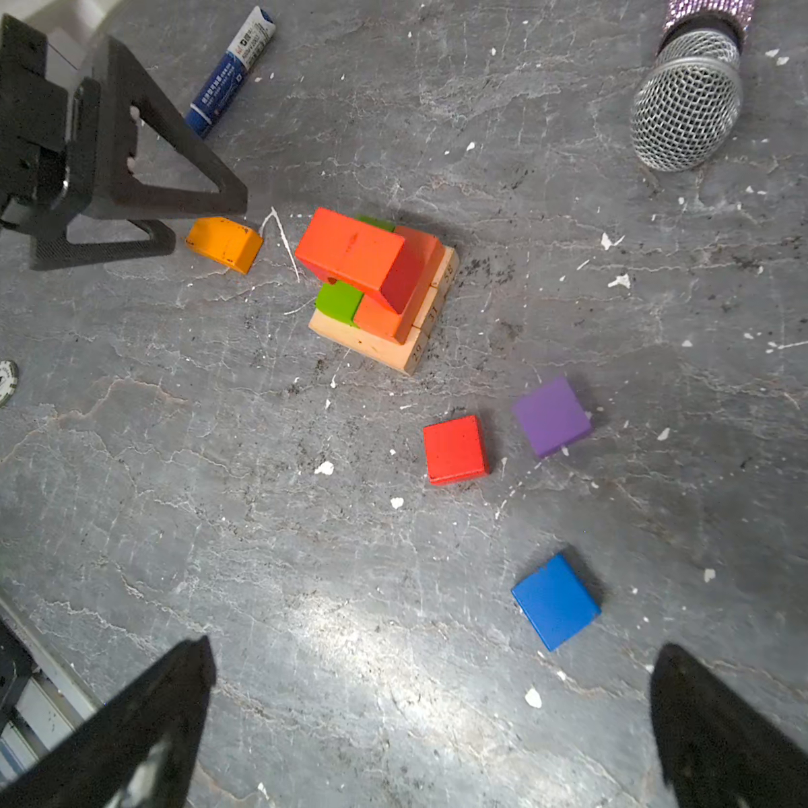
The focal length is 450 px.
If you stood behind the lens, would the glitter-handled microphone near column 689, row 93 be on your right compared to the purple cube near column 554, row 422?

yes

Which way should the wrist shift in the image, right or left, to go from hovering above the glitter-handled microphone near column 689, row 93 to hovering above the blue cube near column 559, row 607?

left

If the purple cube near column 554, row 422 were shoved to the left across the picture, would it head toward the edge or the middle?

the middle

To crop the red cube near column 455, row 447 out of the photo while keeping the glitter-handled microphone near column 689, row 93, which edge should you trim from: top or bottom?

bottom

In top-left-origin pixel coordinates, is the y of the blue cube near column 559, row 607 minus the y of the glitter-handled microphone near column 689, row 93 positive or negative?

positive

Is the blue cube near column 559, row 607 neither right of the centre nor in the exact middle of the photo?

no

